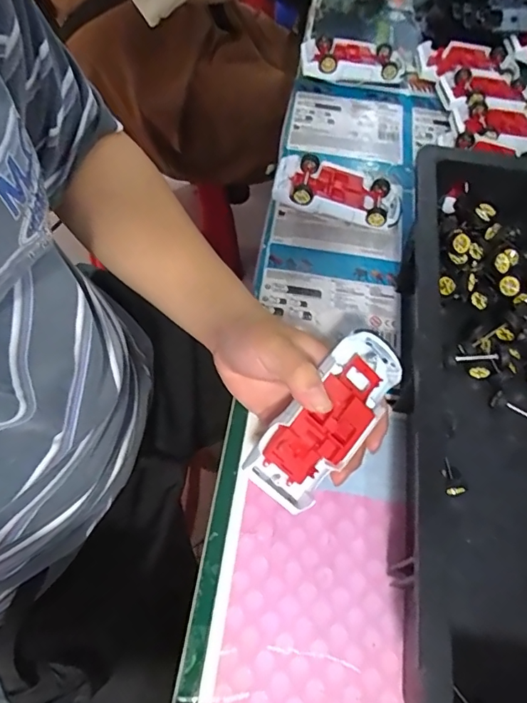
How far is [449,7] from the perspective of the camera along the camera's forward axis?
634 mm

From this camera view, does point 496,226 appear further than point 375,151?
No

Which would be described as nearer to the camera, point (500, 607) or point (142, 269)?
point (500, 607)

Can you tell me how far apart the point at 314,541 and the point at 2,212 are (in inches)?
11.78

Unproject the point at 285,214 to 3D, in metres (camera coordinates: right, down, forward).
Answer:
(0.023, -0.143, 0.503)

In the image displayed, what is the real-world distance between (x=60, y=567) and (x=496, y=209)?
0.50 meters

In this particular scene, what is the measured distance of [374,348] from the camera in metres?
0.35

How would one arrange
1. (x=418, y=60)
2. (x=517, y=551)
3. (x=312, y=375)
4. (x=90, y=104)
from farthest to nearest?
(x=418, y=60) > (x=90, y=104) > (x=517, y=551) > (x=312, y=375)

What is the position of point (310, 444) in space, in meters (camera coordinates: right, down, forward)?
(0.032, 0.064, 0.333)

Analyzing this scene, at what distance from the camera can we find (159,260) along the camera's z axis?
15.92 inches

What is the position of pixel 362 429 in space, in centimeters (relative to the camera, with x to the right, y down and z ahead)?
(6.9, 5.4, 33.3)

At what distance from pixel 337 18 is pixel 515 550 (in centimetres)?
71.2

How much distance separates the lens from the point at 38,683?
1.343ft

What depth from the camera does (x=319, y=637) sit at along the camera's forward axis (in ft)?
1.06

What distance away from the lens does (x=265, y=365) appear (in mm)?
329

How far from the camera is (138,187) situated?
16.37 inches

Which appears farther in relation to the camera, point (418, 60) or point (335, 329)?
point (418, 60)

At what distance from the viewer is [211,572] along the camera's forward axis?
34.1 centimetres

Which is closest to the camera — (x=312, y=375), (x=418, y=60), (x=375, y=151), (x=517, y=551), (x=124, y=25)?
(x=312, y=375)

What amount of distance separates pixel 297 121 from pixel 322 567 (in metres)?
0.48

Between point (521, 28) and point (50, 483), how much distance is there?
74.9 centimetres

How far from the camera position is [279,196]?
0.50 metres

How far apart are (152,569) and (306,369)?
0.28 m
